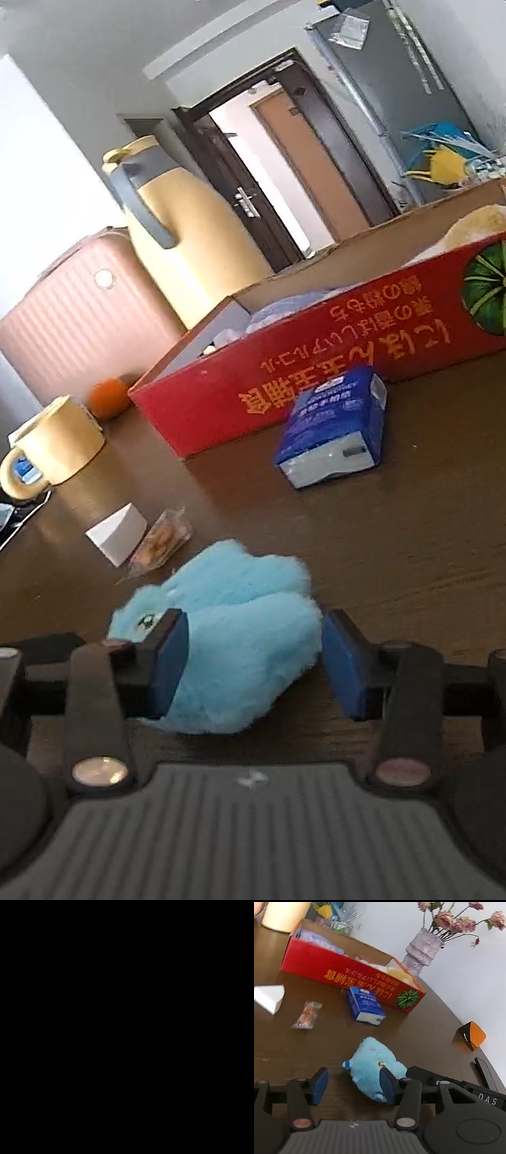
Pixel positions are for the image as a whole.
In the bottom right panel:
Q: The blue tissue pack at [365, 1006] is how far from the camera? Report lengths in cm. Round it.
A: roughly 30cm
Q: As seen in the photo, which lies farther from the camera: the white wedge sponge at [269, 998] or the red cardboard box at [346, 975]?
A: the red cardboard box
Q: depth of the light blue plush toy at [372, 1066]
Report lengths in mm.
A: roughly 169mm
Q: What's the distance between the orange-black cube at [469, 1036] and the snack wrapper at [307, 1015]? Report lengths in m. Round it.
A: roughly 0.59m
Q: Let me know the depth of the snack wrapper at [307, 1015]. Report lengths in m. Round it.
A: roughly 0.23m
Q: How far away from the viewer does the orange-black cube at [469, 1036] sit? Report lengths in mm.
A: roughly 557mm
